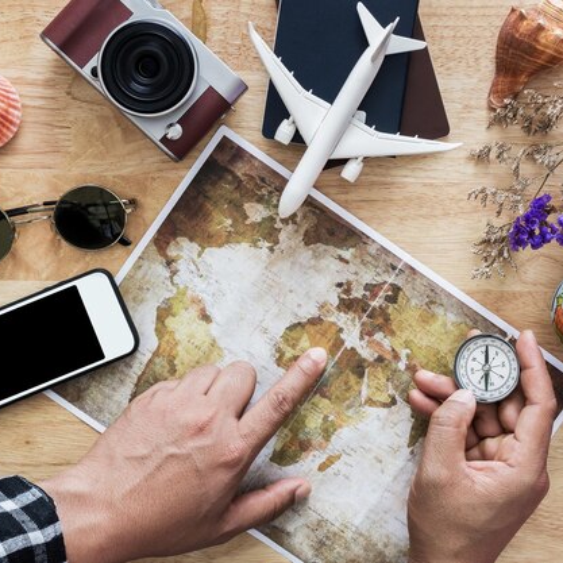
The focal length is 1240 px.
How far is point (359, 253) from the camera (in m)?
0.83
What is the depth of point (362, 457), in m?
0.83
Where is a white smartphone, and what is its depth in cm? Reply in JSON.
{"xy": [33, 343], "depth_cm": 81.8}
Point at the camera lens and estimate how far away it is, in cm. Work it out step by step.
Pixel: (147, 68)
Edges: (100, 54), (193, 81)
Apparent span = √((193 − 100)² + (81 − 54)²) = 97 px
Actual span ≈ 6.1 cm
Distance from the camera = focal length × actual span ÷ apparent span = 1240 × 6.1 ÷ 97 = 78.0 cm
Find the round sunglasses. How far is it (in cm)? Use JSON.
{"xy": [65, 215], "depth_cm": 81.7}
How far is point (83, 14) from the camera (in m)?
0.78
